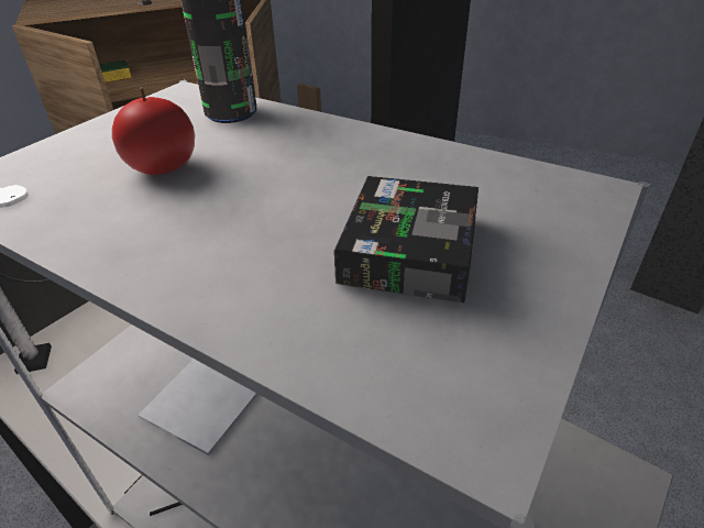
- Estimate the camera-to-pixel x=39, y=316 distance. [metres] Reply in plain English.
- Pixel x=39, y=316 appears at a camera distance of 1.005 m.
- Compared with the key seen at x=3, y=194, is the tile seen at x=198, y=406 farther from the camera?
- yep
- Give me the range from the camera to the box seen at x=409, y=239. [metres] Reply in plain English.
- Measured from the camera, the box seen at x=409, y=239 is 0.298 m away.
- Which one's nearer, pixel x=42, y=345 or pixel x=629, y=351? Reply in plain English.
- Of pixel x=629, y=351 and pixel x=42, y=345, the one nearer the lens is pixel x=42, y=345.
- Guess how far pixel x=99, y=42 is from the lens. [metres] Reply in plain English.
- Pixel x=99, y=42 appears at a camera distance of 1.561 m.
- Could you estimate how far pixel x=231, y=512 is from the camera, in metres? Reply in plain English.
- Looking through the camera, pixel x=231, y=512 is about 0.461 m away.
